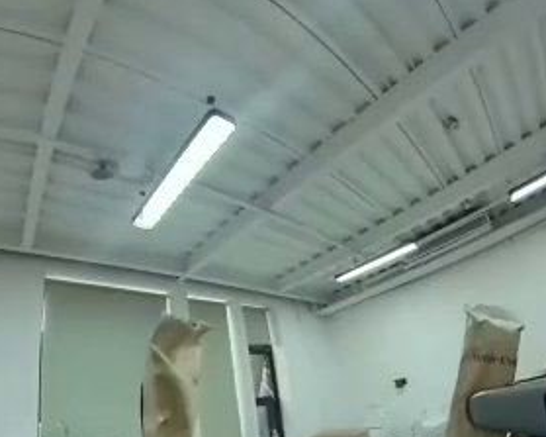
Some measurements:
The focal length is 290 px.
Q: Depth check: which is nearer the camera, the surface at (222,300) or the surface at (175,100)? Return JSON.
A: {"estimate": "surface at (175,100)"}
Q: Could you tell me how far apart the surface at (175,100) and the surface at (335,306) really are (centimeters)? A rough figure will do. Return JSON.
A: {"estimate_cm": 437}
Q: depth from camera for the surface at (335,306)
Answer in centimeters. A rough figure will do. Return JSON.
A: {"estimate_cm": 516}
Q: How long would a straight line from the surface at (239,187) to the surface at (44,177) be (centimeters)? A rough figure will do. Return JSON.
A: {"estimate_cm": 158}
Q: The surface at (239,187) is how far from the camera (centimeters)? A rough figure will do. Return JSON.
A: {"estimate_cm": 266}
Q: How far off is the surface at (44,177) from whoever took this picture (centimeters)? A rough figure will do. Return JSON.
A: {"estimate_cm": 166}
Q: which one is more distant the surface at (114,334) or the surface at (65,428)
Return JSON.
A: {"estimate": "surface at (114,334)"}
